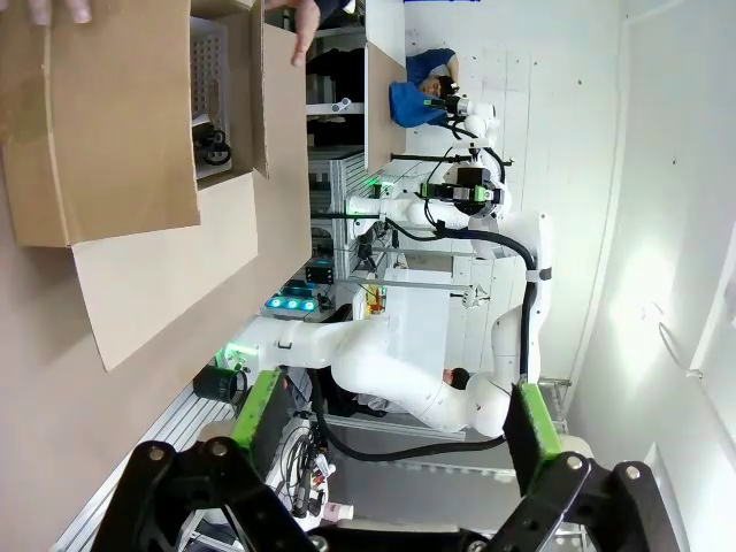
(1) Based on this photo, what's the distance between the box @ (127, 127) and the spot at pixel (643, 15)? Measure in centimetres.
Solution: 330.4 centimetres
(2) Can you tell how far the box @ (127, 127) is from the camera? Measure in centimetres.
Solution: 25.6 centimetres
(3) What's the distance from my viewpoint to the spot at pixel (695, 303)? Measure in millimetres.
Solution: 1757 millimetres
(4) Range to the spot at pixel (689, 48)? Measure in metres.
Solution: 1.598 metres
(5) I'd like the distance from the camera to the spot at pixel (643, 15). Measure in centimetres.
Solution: 205.0 centimetres
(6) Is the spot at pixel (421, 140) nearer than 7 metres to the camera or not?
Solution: Yes
